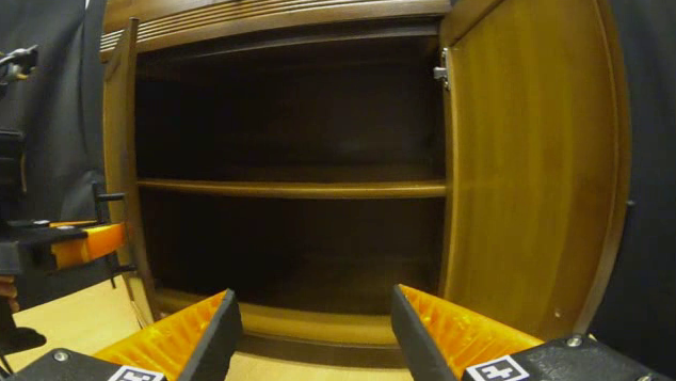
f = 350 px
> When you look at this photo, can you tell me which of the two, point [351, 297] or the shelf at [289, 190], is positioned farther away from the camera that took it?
Point [351, 297] is the more distant one.
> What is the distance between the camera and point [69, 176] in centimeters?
Somewhere near 96.4 cm.
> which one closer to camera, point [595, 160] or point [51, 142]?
point [595, 160]
